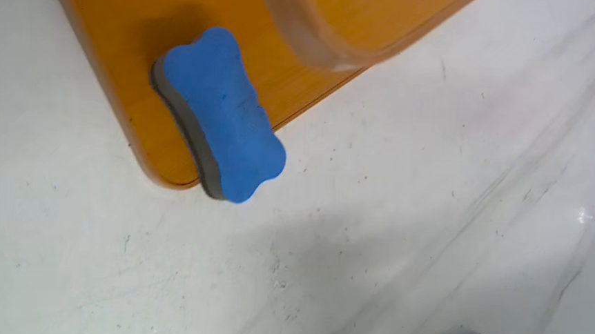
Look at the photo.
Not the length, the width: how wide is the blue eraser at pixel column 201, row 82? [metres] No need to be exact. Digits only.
0.04
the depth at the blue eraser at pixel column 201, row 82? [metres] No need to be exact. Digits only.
0.20
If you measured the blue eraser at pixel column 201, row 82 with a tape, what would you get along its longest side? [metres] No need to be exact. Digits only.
0.07
